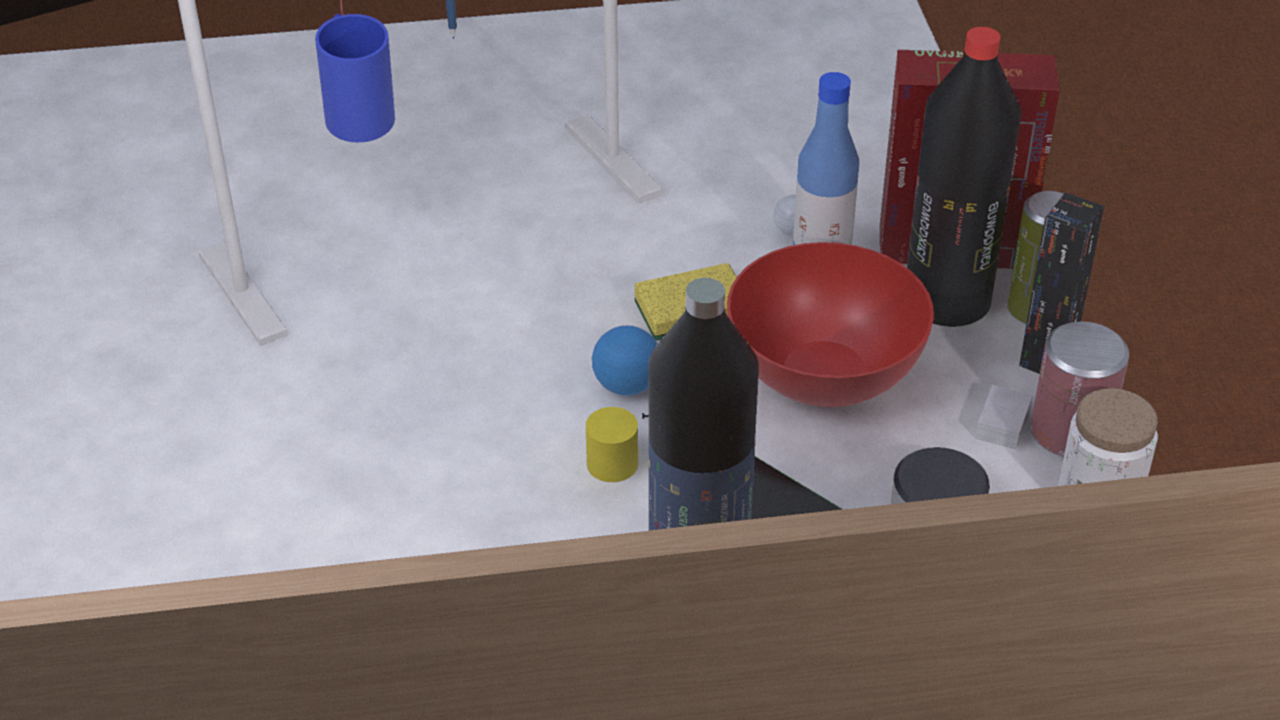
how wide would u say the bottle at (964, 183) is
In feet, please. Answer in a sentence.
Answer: I'd say 0.3 feet.
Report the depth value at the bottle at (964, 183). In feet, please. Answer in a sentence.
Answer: The camera is 5.9 feet from the bottle at (964, 183).
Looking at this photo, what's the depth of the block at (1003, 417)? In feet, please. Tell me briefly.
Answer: Depth: 5.8 feet.
